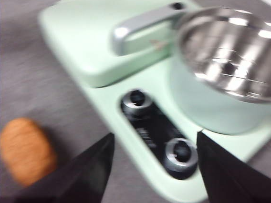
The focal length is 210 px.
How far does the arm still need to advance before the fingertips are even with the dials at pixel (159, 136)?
12.4 centimetres
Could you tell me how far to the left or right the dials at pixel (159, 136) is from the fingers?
0.4 centimetres right
